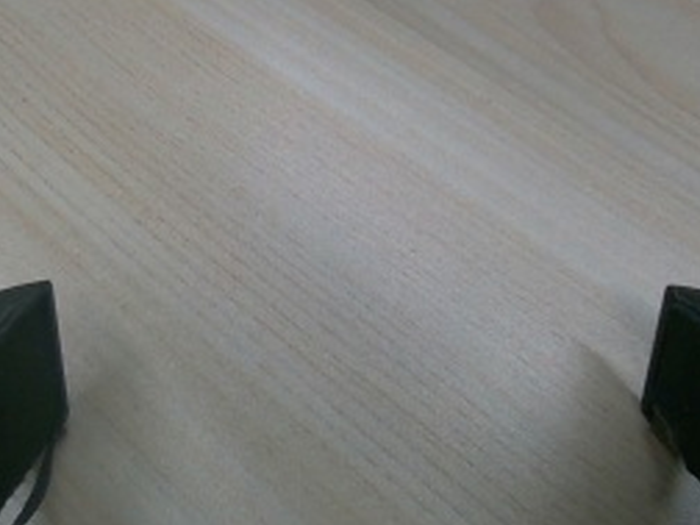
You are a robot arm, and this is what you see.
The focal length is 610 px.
> the depth at the spot at (43,198)?
110 millimetres from the camera.
> Please tell me the depth of the pale wooden table at pixel (337,140) as seen from the camera.
That's 122 millimetres.
> Give me the range from the camera to the spot at (687,429).
Close to 82 millimetres.
> So how far away from us is the spot at (579,356) in this picture?
105 millimetres.
